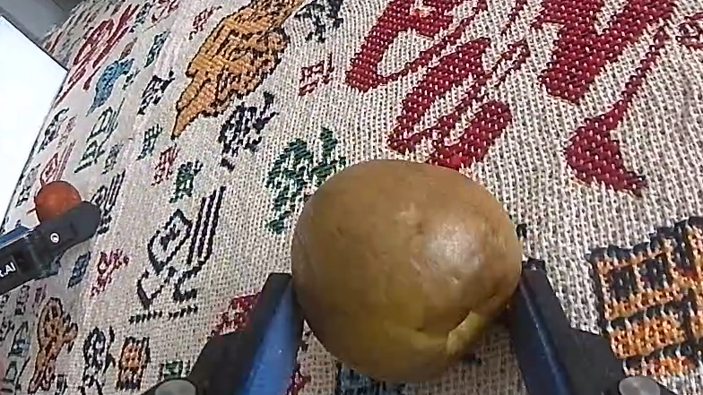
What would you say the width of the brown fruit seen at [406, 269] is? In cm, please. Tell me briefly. The estimated width of the brown fruit seen at [406, 269] is 4.6 cm.
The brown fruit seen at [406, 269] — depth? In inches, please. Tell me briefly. The z-distance from the camera to the brown fruit seen at [406, 269] is 4.0 in.
